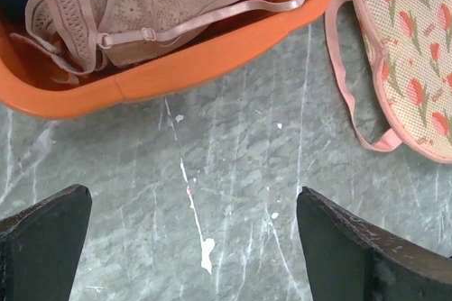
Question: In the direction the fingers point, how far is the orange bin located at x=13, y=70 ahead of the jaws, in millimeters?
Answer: roughly 100 mm

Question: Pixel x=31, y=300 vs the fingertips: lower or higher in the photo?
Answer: lower

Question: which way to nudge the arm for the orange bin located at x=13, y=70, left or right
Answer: left

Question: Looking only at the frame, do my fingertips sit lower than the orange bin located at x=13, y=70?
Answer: yes

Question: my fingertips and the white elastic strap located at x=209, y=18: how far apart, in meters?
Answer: roughly 0.209 m

